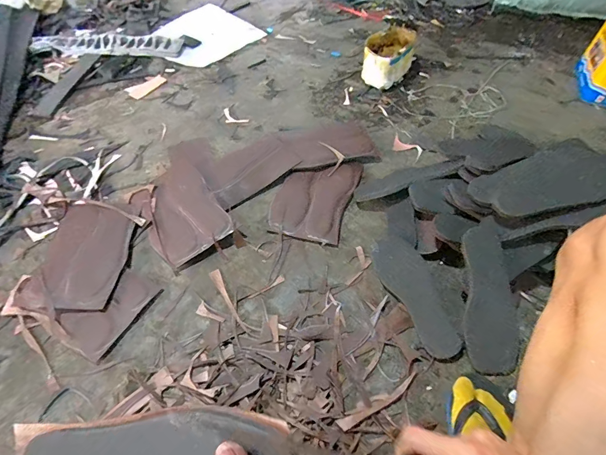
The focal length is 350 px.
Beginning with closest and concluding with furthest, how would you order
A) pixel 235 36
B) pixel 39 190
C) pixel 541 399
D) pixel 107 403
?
pixel 541 399, pixel 107 403, pixel 39 190, pixel 235 36

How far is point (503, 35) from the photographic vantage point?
1.369 m

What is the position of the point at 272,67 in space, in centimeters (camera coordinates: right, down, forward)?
(-11.0, -58.0, 125.4)

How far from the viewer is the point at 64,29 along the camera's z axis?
54.95 inches

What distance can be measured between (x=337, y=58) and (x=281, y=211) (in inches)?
30.10

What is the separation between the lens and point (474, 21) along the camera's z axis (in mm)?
1467

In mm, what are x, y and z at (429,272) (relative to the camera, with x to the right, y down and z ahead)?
(266, 94, 727)

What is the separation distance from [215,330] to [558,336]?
0.552 m

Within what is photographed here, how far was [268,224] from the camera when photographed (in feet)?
2.737

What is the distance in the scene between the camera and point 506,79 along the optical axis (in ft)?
3.924

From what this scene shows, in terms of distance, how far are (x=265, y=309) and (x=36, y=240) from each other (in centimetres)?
58.2

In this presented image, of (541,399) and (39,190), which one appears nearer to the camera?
(541,399)

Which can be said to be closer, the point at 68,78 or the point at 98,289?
the point at 98,289

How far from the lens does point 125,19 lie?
141.2 centimetres

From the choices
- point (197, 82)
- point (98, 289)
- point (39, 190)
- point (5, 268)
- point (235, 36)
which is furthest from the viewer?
point (235, 36)

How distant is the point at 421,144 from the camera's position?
0.993m

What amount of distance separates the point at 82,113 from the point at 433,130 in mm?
1100

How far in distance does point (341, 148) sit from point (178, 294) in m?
0.564

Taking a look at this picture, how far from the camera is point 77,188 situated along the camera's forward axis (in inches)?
36.54

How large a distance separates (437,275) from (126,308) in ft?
2.127

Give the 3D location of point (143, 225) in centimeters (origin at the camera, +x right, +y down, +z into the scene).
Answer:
(-38.5, -0.6, 83.7)

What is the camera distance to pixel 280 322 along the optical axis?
2.274ft

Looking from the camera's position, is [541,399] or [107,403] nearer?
[541,399]
